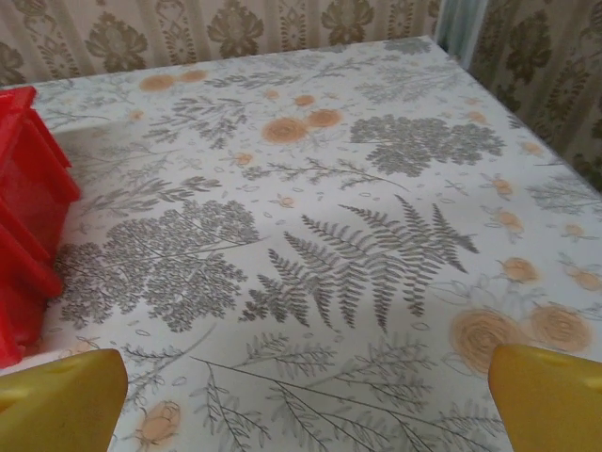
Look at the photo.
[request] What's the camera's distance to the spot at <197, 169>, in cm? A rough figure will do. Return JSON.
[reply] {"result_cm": 31}
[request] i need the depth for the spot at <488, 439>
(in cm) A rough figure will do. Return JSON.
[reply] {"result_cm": 17}
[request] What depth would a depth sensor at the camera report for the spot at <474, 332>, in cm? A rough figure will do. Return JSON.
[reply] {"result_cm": 20}
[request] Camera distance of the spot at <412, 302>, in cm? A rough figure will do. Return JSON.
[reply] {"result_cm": 22}
